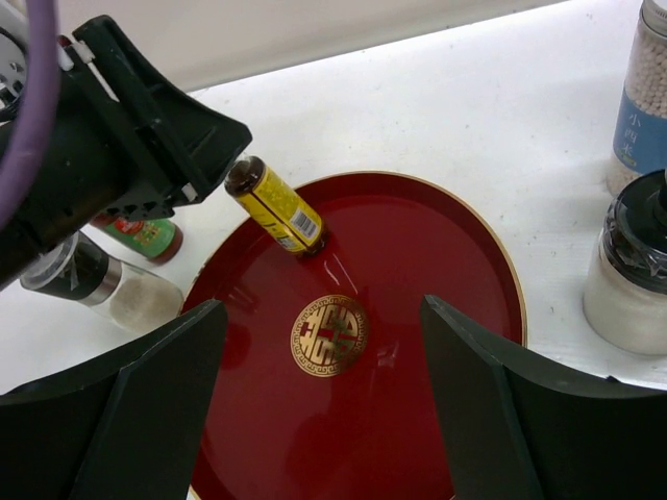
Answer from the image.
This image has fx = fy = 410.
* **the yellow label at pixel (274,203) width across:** 0.04 metres
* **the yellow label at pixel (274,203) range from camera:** 0.33 metres
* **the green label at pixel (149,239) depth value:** 0.44 metres
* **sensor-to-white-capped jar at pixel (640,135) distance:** 0.24 metres
